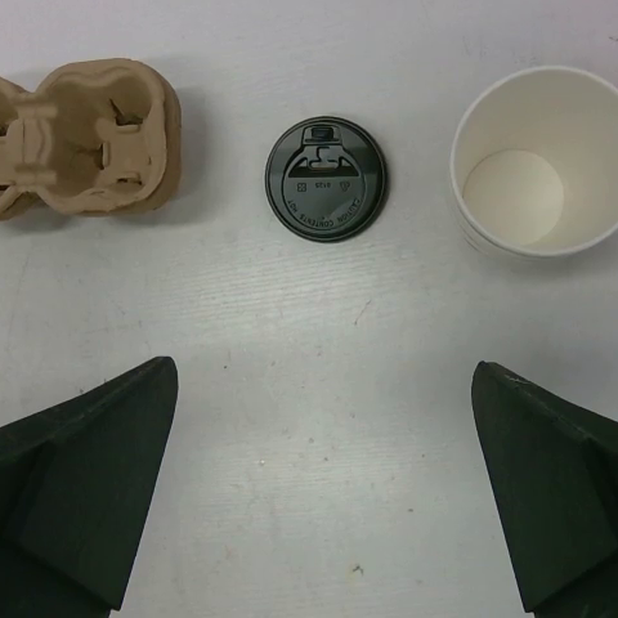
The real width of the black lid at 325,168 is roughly 3.4 inches.
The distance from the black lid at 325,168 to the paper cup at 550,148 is 5.9 inches.
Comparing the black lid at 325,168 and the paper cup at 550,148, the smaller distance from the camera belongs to the paper cup.
